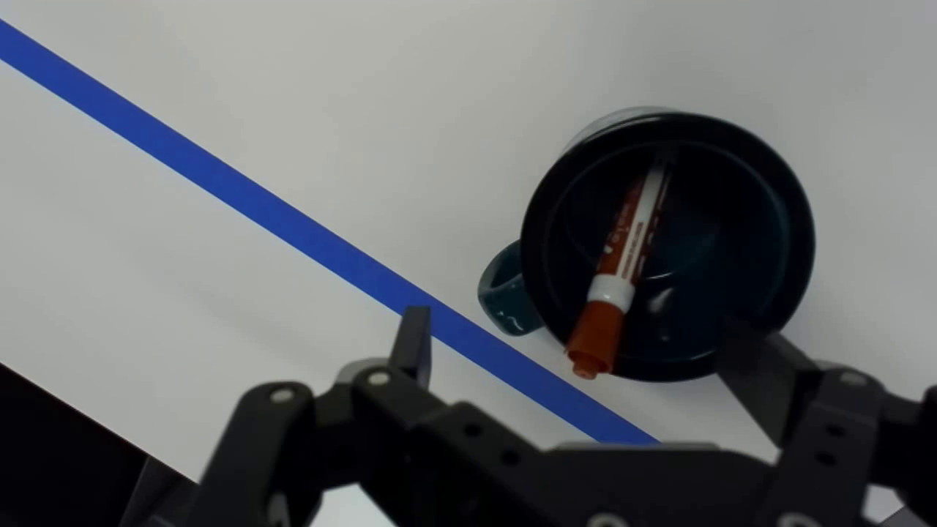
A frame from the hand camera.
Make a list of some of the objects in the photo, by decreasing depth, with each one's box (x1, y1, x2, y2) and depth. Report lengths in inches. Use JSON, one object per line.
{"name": "dark teal mug", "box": [478, 108, 815, 381], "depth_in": 9.6}
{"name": "orange marker", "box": [566, 149, 673, 379], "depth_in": 7.7}

